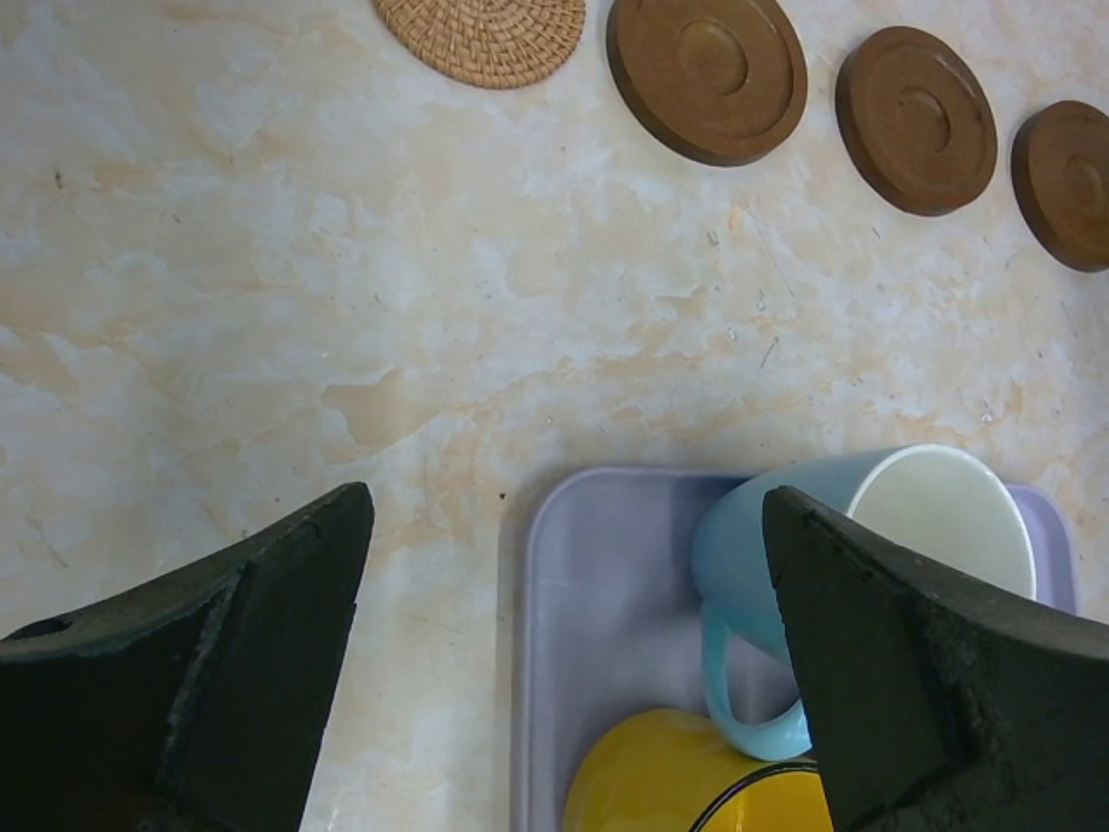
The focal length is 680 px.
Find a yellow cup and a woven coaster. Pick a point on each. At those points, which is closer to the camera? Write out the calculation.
Yellow cup: at (664, 772), depth ~ 21.4 cm
Woven coaster: at (494, 44), depth ~ 29.5 cm
Comparison: 21.4 < 29.5
Closer: yellow cup
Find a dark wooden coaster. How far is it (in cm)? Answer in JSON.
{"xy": [1061, 148], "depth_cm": 41.4}
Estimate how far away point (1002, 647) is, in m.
0.067
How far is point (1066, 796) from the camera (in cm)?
6.3
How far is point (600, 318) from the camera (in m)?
0.297
